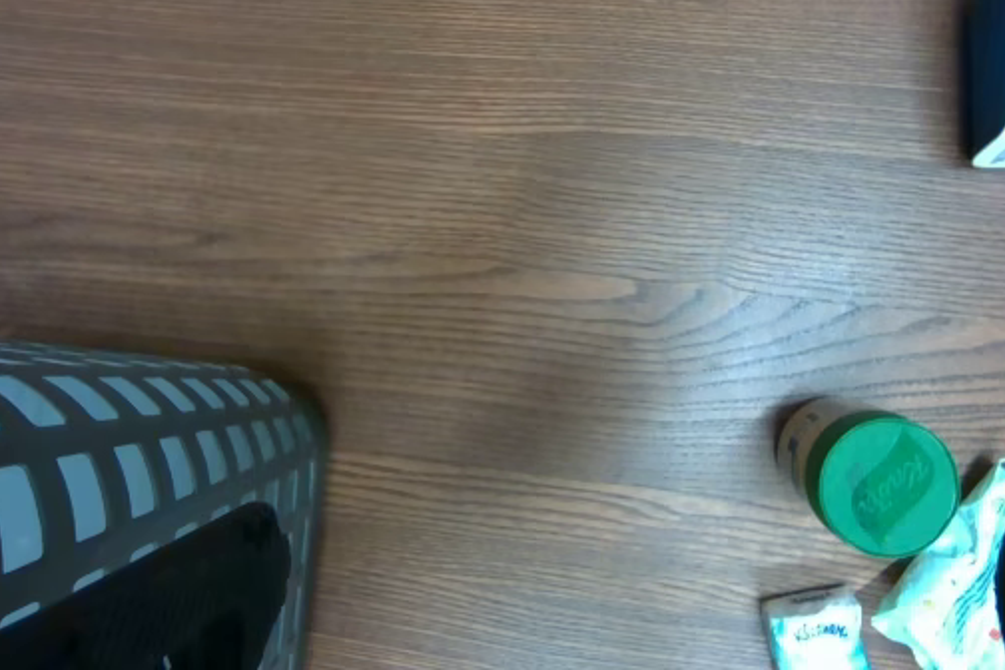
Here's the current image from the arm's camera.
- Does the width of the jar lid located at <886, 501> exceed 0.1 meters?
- no
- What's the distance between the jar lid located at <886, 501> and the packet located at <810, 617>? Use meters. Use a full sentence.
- In the real scene, the jar lid located at <886, 501> and the packet located at <810, 617> are separated by 0.099 meters, point to point.
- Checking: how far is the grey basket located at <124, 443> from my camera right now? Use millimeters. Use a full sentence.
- The camera is separated from the grey basket located at <124, 443> by 201 millimeters.
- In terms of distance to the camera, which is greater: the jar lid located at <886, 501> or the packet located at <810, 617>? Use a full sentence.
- Between the jar lid located at <886, 501> and the packet located at <810, 617>, the greater distance from the camera belongs to the packet.
